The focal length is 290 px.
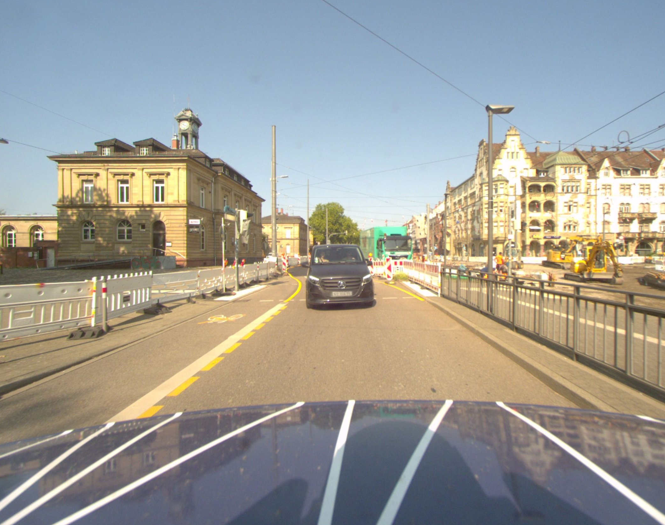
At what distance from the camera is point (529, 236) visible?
49708mm

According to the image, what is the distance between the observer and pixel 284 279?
18.8 meters

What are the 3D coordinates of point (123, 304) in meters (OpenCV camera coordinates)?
(-4.75, 0.94, 6.98)

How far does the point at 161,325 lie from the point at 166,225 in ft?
77.0

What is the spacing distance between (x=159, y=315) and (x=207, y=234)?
984 inches

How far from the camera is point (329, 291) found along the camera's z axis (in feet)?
24.8

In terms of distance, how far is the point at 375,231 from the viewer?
2126cm

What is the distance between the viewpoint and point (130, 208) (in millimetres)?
27932

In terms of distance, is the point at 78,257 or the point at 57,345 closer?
the point at 57,345

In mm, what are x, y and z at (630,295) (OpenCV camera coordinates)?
(14723, 1627, 13183)

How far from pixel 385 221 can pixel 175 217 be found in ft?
73.4

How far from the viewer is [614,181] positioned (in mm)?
49800

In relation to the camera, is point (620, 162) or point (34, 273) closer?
point (34, 273)

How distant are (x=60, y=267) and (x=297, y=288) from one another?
2557cm

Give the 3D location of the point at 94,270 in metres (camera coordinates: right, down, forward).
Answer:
(-20.38, 0.69, 26.39)

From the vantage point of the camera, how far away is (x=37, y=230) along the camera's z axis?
35.3 meters

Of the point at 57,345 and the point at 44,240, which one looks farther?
the point at 44,240

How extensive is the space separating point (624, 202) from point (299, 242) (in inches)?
2689

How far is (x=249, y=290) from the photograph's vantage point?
1369 cm

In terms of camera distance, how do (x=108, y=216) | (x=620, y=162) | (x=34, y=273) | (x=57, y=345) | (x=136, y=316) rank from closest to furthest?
(x=57, y=345) < (x=136, y=316) < (x=34, y=273) < (x=108, y=216) < (x=620, y=162)

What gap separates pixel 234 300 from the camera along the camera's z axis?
1094cm

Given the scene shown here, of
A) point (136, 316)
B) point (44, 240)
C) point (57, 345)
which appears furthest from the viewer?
point (44, 240)

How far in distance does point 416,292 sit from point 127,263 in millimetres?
27769
